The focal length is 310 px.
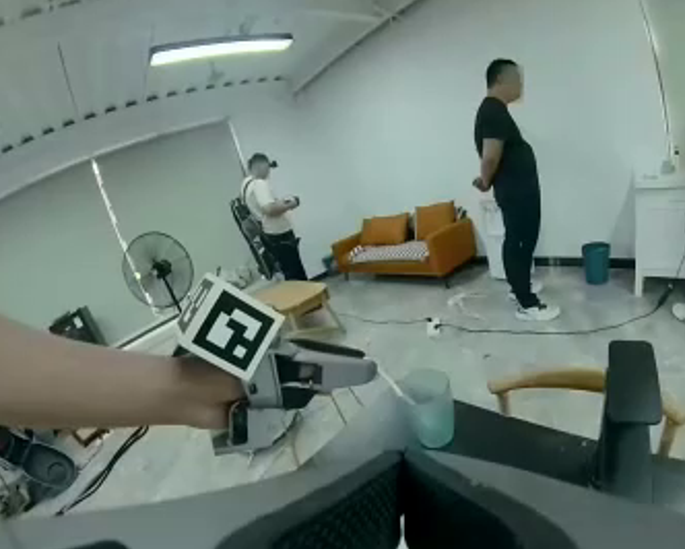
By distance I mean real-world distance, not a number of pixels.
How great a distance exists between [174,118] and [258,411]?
4174 mm

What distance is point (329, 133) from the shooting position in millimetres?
3904

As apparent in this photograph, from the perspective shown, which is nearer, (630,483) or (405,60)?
(630,483)

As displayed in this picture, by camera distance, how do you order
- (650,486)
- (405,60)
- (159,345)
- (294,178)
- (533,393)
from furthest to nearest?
1. (294,178)
2. (159,345)
3. (405,60)
4. (533,393)
5. (650,486)

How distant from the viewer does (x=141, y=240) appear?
2845mm

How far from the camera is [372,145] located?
3.432 meters

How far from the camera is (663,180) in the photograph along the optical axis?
3.808ft

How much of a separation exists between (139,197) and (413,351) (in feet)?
11.285

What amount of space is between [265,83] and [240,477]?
4421mm

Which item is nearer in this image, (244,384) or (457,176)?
(244,384)

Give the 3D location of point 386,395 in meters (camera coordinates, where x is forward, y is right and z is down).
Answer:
(0.550, 0.078, 0.226)

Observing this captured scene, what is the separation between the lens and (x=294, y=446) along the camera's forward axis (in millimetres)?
1509

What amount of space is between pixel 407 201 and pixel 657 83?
2.524 metres

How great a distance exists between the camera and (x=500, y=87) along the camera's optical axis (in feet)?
5.097

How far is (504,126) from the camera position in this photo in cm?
150.7

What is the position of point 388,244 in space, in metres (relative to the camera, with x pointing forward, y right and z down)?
(3.391, 0.503, -0.333)

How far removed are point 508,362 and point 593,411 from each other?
0.550 metres

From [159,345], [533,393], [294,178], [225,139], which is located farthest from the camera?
[294,178]

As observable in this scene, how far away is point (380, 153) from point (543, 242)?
6.551 feet

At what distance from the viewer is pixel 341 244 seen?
375.0cm

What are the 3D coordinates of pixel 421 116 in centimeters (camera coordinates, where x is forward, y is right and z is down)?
(280.6, 72.3, -155.1)

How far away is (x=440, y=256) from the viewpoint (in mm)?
2622

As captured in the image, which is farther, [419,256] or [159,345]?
[159,345]
